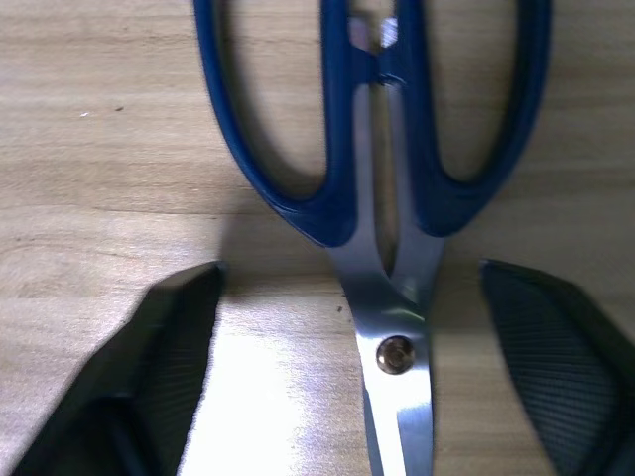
Point (475, 123) is how far from the camera, in centimeters? Roughly is fine.
10 cm

Does the dark-blue scissors at (382, 198) lie beyond 5.8 cm of the camera?
yes

Taking 20 cm as the threshold, is point (378, 317) beyond it from the camera?
no

How far is point (281, 63) from where the picture was taken, in centimeters? Roughly is fine.
10 cm

Give the depth of point (261, 18) relative to the camera. Measure in centimeters. Roughly is fine.
10 cm

